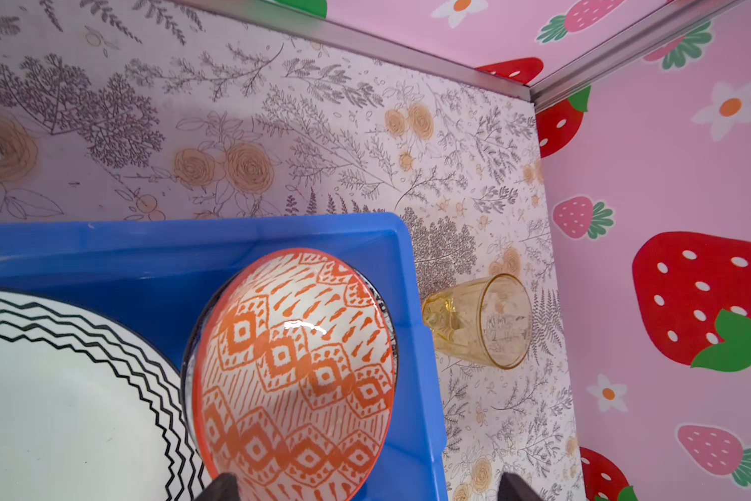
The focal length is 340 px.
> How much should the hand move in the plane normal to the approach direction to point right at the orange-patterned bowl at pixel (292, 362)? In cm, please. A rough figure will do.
4 left / 3 down
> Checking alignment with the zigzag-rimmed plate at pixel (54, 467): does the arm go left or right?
left
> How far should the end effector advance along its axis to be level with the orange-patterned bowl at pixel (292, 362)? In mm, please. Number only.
96
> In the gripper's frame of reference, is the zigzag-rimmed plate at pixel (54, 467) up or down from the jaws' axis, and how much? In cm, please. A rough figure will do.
7 down
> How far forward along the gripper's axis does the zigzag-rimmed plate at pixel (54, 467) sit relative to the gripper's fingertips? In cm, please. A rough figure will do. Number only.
7
